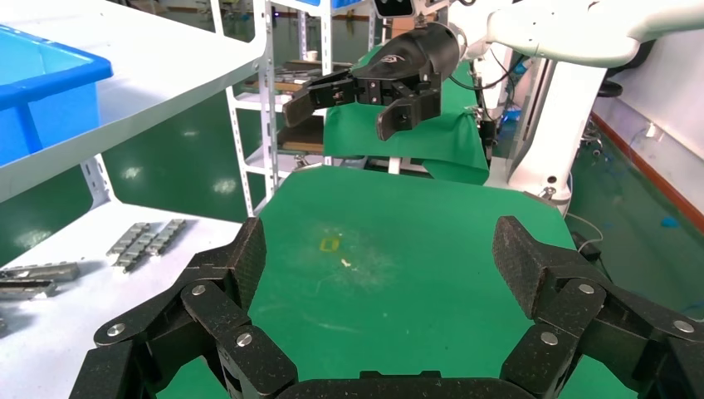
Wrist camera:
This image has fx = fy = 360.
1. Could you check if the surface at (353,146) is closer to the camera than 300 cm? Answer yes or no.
yes
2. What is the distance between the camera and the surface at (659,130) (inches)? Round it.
122 in
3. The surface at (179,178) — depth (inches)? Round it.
100 in
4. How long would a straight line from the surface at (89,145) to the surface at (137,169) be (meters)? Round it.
2.63 m
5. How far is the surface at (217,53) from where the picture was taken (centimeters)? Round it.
60 cm
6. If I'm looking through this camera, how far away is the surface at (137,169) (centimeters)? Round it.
261 cm
